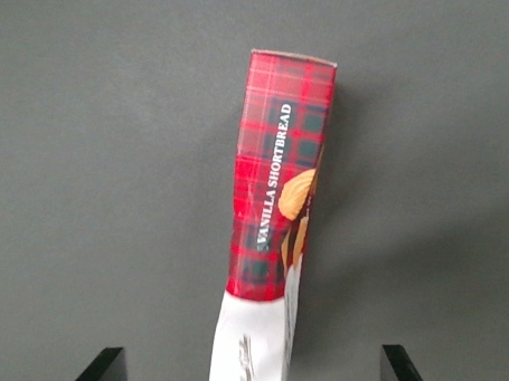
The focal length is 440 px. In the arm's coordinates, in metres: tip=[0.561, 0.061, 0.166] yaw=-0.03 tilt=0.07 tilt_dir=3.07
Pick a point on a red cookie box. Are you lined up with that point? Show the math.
Red cookie box: at (271, 238)
Spot straight below the gripper: (264, 301)
Error right in the image ≈ 0.004 m
Error up in the image ≈ 0.032 m
Image right, in the arm's axes = (cos(yaw), sin(yaw)) = (cos(-0.03), sin(-0.03)) = (1.000, -0.030)
Image up, in the arm's axes = (-sin(yaw), cos(yaw)) = (0.030, 1.000)
Move = error right · image right + error up · image up = 0.004 · (1.000, -0.030) + 0.032 · (0.030, 1.000) = (0.005, 0.032) m
Goal = tip + move = (0.561, 0.061) + (0.005, 0.032) = (0.566, 0.093) m
Length of the move = √(0.005² + 0.032²) = 0.032 m
Lined up (within 0.02 m)? 0.032 ≥ 0.02, so no
